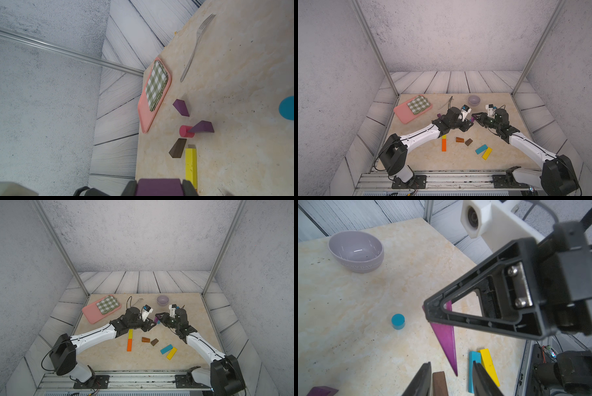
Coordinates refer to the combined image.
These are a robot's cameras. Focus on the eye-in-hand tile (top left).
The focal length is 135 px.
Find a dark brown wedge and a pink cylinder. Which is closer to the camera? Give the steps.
Dark brown wedge: pixel (177, 151), depth: about 39.0 cm
Pink cylinder: pixel (185, 130), depth: about 35.3 cm
Comparison: 35.3 < 39.0
Answer: pink cylinder
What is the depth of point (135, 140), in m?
0.778
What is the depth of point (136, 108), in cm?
80.7
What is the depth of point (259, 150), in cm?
22.2
